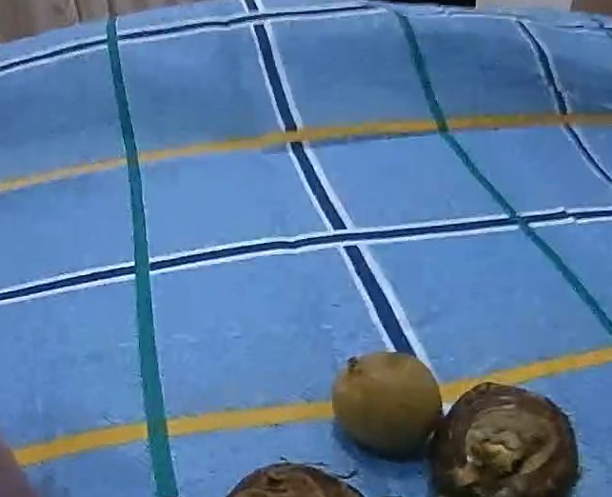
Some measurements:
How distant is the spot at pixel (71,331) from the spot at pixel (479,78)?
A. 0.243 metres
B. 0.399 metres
A. 0.243 metres
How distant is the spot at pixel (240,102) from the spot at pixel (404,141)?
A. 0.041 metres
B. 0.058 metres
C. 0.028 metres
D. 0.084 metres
D. 0.084 metres
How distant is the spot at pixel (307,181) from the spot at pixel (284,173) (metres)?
0.012 metres
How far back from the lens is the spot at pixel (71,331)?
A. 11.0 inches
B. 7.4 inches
B. 7.4 inches
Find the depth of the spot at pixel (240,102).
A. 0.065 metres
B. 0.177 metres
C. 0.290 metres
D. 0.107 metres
C. 0.290 metres
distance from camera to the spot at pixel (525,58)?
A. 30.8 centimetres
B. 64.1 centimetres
A. 30.8 centimetres
